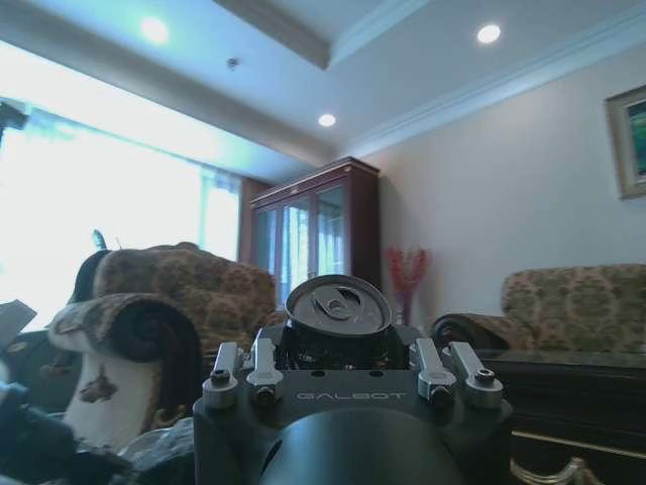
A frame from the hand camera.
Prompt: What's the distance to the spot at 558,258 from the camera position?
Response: 2.51 m

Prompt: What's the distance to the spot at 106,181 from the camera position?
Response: 3.64 m

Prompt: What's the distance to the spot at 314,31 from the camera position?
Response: 2.78 m

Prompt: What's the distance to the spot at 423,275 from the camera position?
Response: 3.21 m

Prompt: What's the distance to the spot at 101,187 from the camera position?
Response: 3.60 m

